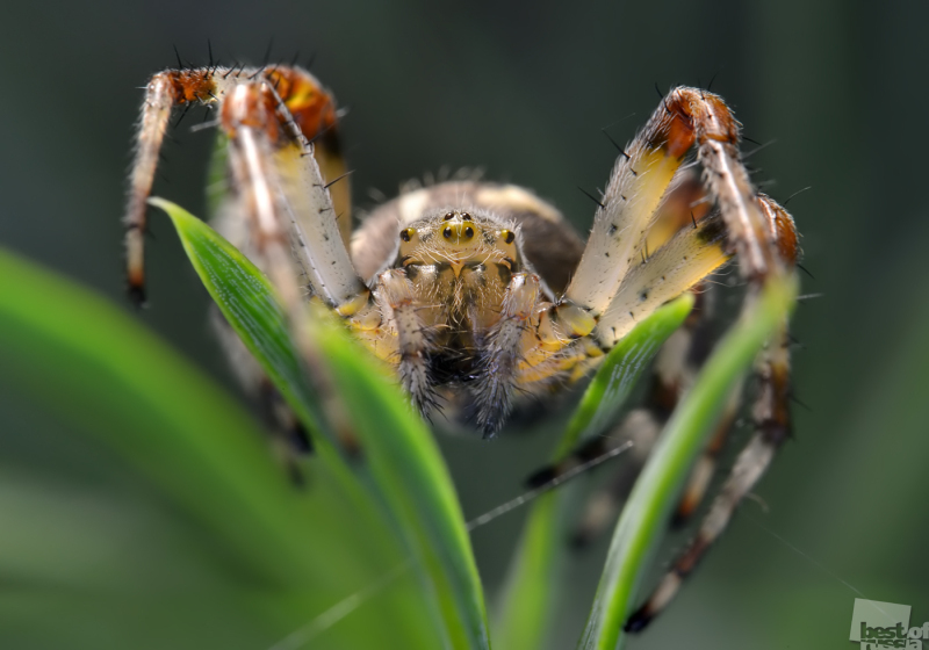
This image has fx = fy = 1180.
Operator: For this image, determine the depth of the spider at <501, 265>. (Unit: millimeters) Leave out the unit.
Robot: 25
